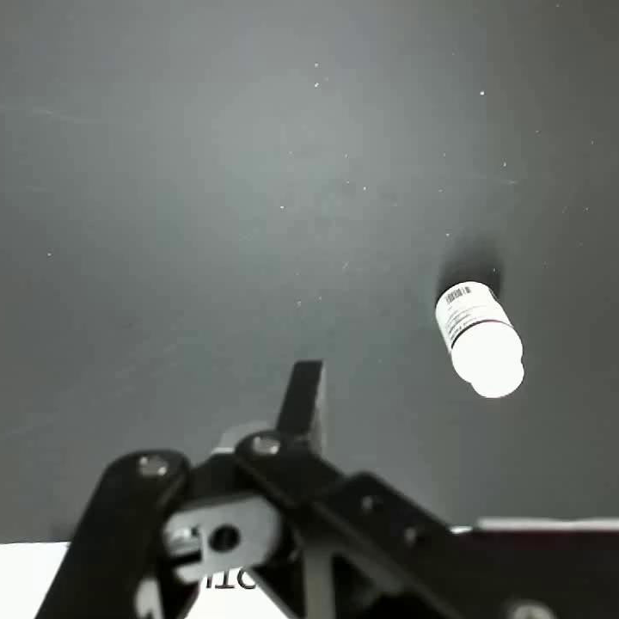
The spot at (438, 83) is 0.00 metres above the work surface.
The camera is 0.47 metres above the work surface.
